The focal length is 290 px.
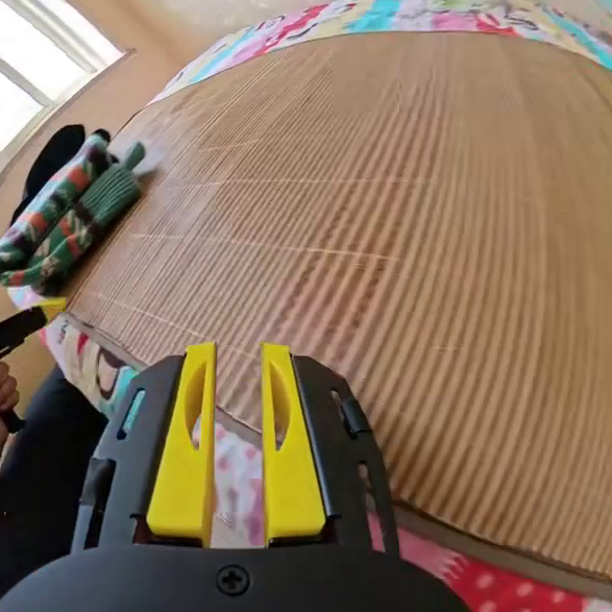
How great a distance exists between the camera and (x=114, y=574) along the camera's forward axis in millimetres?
29

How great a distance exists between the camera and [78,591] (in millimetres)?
23

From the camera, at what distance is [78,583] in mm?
25

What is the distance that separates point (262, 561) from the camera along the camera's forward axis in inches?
1.56

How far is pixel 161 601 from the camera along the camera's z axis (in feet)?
0.09

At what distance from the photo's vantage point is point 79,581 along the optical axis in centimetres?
2.5

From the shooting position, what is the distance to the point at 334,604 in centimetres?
3.4
